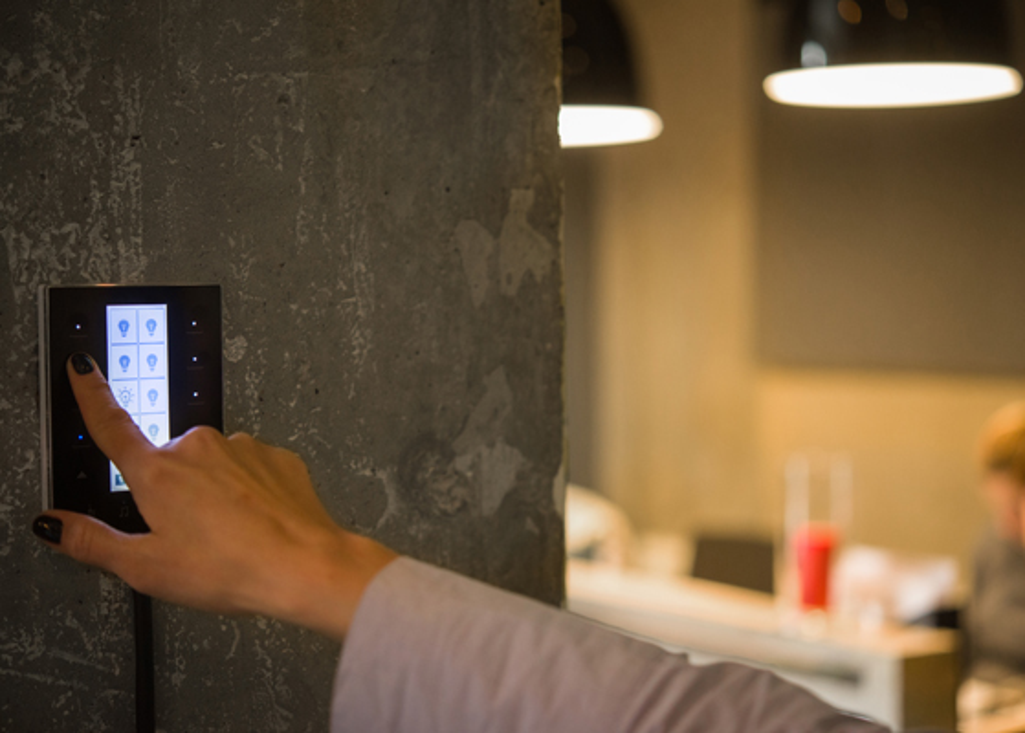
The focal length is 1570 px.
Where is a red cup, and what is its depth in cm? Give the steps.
Location: (815, 563)
Opposite edges: (813, 607), (816, 525)
Size in the image = √((816 - 813)² + (607 - 525)²) = 82 px
True size ≈ 10.9 cm
Depth = focal length · true size / size in the image = 1570 · 10.9 / 82 = 208.7 cm
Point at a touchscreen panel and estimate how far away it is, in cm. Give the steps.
Location: (138, 371)
Opposite edges: (127, 488), (136, 306)
Size in the image = √((136 - 127)² + (488 - 306)²) = 182 px
True size ≈ 8.8 cm
Depth = focal length · true size / size in the image = 1570 · 8.8 / 182 = 75.9 cm
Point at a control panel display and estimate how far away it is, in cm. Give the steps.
Location: (138, 376)
Opposite edges: (66, 508), (167, 286)
Size in the image = √((167 - 66)² + (508 - 286)²) = 244 px
True size ≈ 11.8 cm
Depth = focal length · true size / size in the image = 1570 · 11.8 / 244 = 75.9 cm
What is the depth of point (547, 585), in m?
0.950
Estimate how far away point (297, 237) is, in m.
0.848
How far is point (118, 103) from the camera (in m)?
0.799
